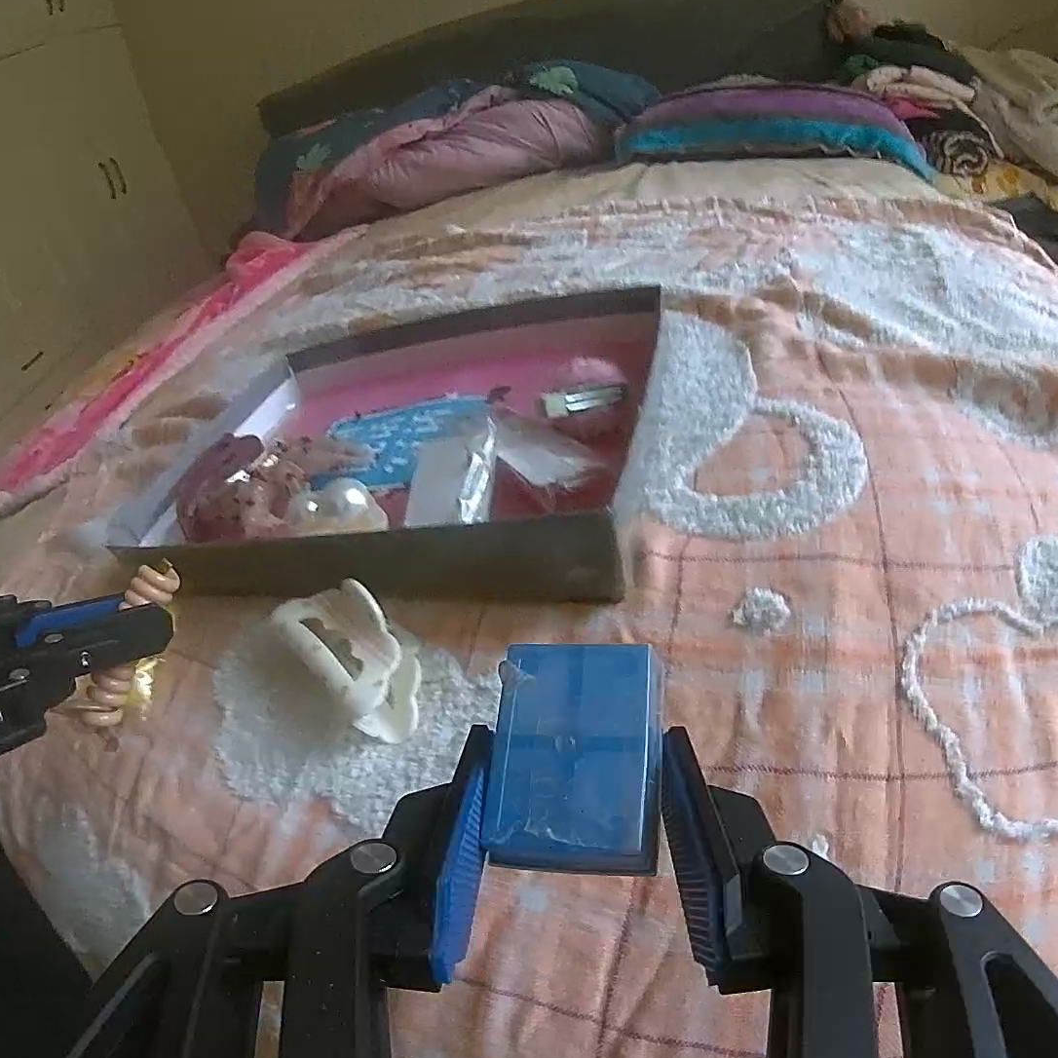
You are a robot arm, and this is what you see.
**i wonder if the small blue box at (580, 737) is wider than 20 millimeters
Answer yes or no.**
Yes

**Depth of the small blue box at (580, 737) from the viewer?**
0.106 meters

